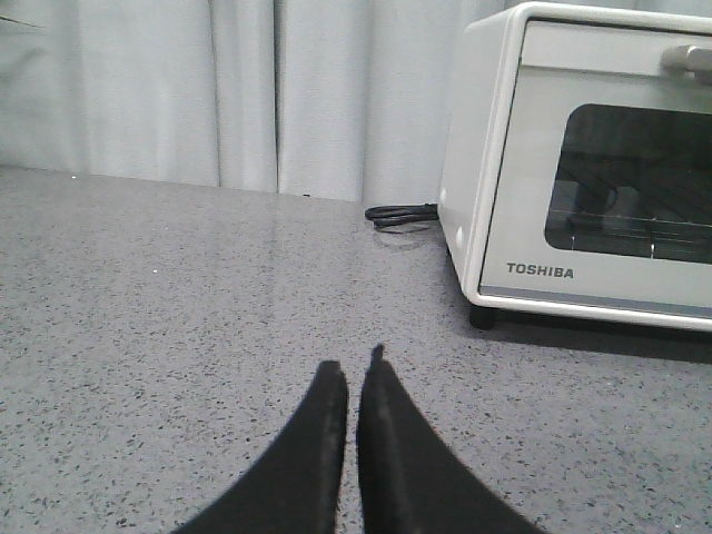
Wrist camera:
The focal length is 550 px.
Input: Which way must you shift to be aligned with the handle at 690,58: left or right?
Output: Right.
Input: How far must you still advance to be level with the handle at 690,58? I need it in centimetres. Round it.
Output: 20 centimetres.
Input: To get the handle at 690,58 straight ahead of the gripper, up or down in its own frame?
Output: Up.
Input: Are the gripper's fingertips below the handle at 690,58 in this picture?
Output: Yes.
